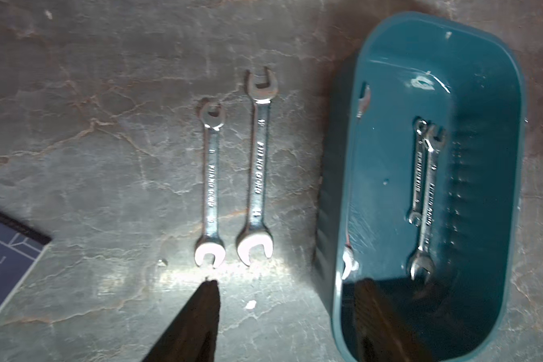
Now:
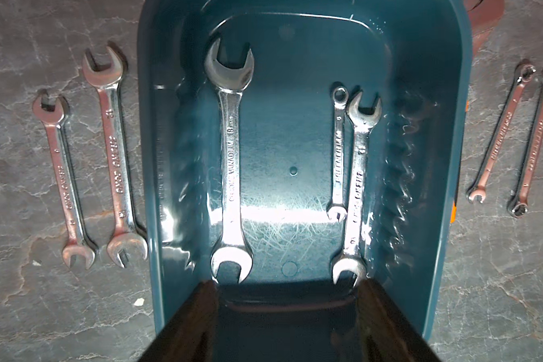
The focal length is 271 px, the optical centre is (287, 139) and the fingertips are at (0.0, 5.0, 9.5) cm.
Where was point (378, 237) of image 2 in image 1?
[444, 239]
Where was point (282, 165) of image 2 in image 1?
[378, 177]
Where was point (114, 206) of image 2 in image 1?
[248, 206]
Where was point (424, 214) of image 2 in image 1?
[494, 212]
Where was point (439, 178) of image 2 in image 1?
[506, 186]
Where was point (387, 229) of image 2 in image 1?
[453, 230]
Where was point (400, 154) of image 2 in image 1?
[462, 172]
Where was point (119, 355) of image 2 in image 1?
out of view
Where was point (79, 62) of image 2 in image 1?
[242, 80]
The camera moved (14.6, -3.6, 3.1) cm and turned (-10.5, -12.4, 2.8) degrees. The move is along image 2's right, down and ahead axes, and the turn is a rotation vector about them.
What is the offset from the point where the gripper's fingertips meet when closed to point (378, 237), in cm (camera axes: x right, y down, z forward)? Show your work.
Match in image 1: (444, 239)
Lens distortion: small
Corrected for the turn = (444, 239) rotated by (10.5, 12.4, -2.8) degrees = (528, 187)
Shift in x = 528 - 378 = 150 px
Pixels from centre = 528 - 287 = 241 px
Depth = (focal length * move right - pixels from centre * move ahead) / shift = (271 * 14.6 - 241 * 3.1) / 150 = (3956.6 - 747.1) / 150 = 3209.5 / 150 = 21.4 cm
Right of the camera: about 7.2 cm
Down from the camera: about 7.2 cm
Offset = (right, down, depth) - fingertips = (7.2, 7.2, 21.4) - (0.0, 5.0, 9.5) = (7.2, 2.2, 11.9) cm
Between the fingers? no
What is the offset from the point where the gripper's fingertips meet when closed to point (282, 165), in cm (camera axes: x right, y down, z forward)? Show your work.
Match in image 1: (378, 177)
Lens distortion: small
Corrected for the turn = (378, 177) rotated by (10.5, 12.4, -2.8) degrees = (449, 122)
Shift in x = 449 - 282 = 167 px
Pixels from centre = 449 - 287 = 162 px
Depth = (focal length * move right - pixels from centre * move ahead) / shift = (271 * 14.6 - 162 * 3.1) / 167 = (3956.6 - 502.2) / 167 = 3454.4 / 167 = 20.7 cm
Right of the camera: about -0.4 cm
Down from the camera: about 1.8 cm
Offset = (right, down, depth) - fingertips = (-0.4, 1.8, 20.7) - (0.0, 5.0, 9.5) = (-0.4, -3.2, 11.2) cm
Between the fingers? no
